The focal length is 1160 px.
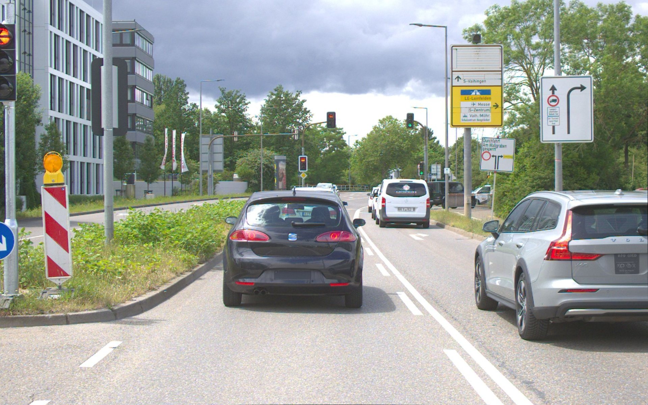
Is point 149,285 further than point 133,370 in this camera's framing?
Yes

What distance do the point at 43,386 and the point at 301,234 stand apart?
509 centimetres

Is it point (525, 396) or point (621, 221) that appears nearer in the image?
point (525, 396)

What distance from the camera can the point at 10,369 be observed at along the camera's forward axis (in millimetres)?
9490

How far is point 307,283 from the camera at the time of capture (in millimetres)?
13339

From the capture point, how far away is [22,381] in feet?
29.1

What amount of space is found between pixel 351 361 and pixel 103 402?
269 centimetres

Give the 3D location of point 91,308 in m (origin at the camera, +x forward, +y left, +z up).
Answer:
(12.52, 2.49, -1.18)

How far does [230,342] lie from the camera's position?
1115cm

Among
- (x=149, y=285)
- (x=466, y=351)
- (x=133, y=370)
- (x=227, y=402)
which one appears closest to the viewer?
(x=227, y=402)

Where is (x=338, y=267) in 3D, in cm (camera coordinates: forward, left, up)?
(1338, -19, -79)

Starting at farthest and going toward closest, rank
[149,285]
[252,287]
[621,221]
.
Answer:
[149,285] > [252,287] > [621,221]

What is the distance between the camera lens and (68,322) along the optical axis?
1206 centimetres

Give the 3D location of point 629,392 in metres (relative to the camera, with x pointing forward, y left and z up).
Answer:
(8.82, -2.35, -1.47)

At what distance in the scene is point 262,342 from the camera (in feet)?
36.8

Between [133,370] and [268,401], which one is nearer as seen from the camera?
[268,401]

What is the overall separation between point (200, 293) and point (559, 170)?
49.9 m

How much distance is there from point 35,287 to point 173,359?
489 centimetres

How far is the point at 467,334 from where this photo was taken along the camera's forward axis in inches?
473

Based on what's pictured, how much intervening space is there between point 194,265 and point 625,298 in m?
9.18

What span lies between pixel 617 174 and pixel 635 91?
8.46 m

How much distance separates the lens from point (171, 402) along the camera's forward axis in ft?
26.7

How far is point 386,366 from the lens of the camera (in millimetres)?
9784
